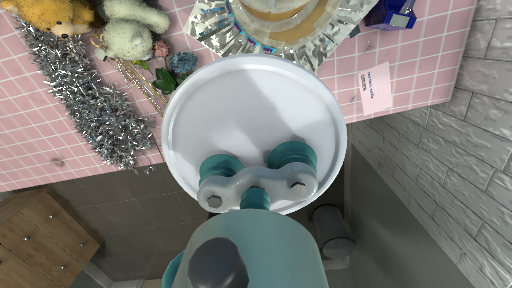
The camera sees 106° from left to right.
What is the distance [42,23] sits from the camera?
0.35 metres

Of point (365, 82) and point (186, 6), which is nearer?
point (186, 6)

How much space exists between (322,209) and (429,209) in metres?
1.09

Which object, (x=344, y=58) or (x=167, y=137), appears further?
(x=344, y=58)

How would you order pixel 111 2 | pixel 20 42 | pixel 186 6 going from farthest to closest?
pixel 20 42 > pixel 186 6 > pixel 111 2

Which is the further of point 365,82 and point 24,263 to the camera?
point 24,263

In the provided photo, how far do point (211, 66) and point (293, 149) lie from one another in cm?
6.7

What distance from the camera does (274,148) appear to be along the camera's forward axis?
12.3 cm

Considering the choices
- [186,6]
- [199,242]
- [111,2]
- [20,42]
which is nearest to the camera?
[199,242]

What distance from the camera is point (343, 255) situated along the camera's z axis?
4.920ft

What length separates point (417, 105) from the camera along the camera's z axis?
53.9 centimetres

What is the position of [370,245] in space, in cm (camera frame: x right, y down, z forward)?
(79.8, 70.7, 134.4)

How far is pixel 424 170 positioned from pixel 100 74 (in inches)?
41.70

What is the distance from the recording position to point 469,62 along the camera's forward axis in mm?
464

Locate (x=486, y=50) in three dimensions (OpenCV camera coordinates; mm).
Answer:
(509, -206, 426)

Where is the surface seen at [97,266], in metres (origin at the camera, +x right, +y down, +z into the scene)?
(-1.937, 1.497, 2.357)

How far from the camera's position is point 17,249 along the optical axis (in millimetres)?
1426

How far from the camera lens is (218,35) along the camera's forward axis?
403mm

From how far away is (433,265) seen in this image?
0.73 meters

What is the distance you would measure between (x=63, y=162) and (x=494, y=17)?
122.2cm

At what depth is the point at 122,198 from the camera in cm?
178.0

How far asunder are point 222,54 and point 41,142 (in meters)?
0.68

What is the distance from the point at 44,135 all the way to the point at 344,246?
1771 millimetres
